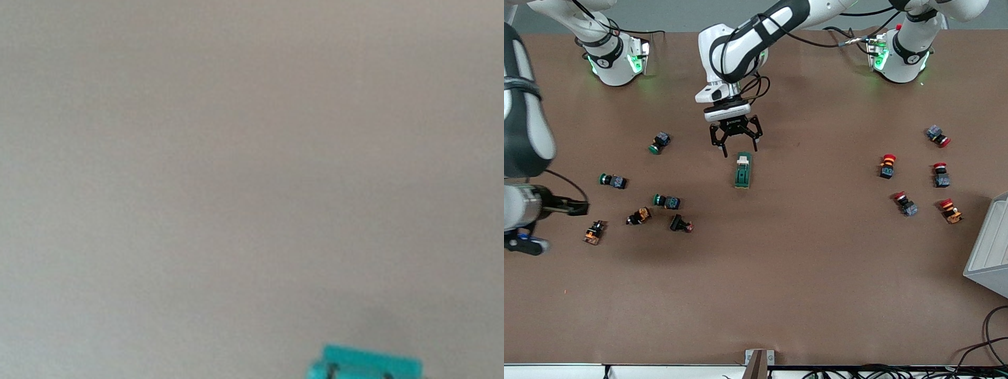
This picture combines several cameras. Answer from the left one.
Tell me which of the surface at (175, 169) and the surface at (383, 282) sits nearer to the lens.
the surface at (383, 282)
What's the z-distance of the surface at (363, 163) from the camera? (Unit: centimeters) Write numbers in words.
thirty-five centimetres
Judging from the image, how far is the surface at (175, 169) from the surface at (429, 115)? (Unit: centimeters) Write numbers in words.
sixteen centimetres
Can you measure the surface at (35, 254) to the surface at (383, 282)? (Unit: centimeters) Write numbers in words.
twenty centimetres
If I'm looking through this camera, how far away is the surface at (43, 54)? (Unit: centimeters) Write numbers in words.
forty-eight centimetres
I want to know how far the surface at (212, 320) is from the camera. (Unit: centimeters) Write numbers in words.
thirty-one centimetres
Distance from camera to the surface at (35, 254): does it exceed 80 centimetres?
nope
